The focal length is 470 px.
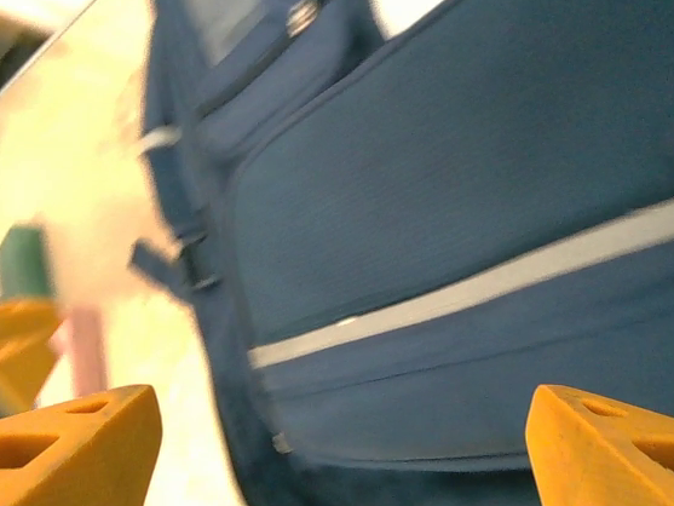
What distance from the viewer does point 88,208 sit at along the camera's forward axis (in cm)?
46.7

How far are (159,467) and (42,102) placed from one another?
0.45 meters

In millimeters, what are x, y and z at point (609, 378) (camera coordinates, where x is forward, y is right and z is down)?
(142, 83, 38)

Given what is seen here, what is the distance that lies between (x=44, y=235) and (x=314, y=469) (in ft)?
1.50

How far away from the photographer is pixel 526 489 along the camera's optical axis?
6.17 inches

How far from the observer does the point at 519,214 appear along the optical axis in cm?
15.8

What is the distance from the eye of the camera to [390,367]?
182 mm

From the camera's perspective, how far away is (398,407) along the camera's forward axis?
0.18 meters

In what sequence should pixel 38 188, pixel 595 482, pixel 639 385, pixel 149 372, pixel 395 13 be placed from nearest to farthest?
pixel 595 482, pixel 639 385, pixel 395 13, pixel 149 372, pixel 38 188

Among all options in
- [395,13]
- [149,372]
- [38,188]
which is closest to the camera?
[395,13]

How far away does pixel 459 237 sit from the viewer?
169mm

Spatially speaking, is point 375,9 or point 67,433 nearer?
point 67,433

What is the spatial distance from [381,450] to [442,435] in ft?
0.09

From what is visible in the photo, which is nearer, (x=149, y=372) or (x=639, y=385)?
(x=639, y=385)

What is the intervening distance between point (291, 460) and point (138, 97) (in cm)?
34.7

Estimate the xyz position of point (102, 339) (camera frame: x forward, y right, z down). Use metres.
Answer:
(0.428, -0.211, 0.077)

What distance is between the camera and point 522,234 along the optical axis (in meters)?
0.16

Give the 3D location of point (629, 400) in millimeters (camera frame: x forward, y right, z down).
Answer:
(140, 87, 44)

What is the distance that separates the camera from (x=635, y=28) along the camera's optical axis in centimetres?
13.8

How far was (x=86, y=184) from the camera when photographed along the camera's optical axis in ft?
1.56

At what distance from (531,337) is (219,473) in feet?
0.79

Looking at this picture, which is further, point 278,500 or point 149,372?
point 149,372

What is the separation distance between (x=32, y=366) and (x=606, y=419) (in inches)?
11.72
